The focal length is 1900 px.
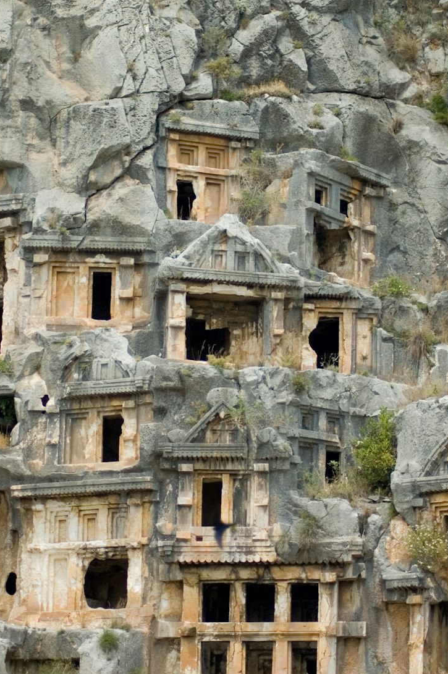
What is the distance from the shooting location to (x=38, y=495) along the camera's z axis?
1757 inches

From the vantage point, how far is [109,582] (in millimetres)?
45912

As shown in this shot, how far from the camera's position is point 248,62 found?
5151 centimetres

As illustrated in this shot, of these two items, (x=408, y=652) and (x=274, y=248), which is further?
(x=274, y=248)

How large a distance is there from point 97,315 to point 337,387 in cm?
733

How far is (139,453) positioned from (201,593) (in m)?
3.62

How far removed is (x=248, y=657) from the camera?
4360 cm

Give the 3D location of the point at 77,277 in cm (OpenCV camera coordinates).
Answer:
(-374, -151, 4854)

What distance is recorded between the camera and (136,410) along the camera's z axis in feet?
148

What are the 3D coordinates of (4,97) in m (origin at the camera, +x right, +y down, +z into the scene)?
(-5.70, -6.21, 49.21)

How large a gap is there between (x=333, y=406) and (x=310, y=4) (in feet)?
41.6

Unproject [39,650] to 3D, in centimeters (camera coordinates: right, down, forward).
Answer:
(-407, 689, 4199)

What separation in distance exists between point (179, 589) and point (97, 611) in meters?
1.97

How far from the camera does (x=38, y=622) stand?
43.4m

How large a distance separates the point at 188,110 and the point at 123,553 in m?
12.8

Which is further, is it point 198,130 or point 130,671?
point 198,130

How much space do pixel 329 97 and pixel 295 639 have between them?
54.0 feet

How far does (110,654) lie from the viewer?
4137cm

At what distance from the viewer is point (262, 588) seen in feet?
147

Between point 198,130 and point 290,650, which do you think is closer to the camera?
point 290,650

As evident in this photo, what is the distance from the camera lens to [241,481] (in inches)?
1720
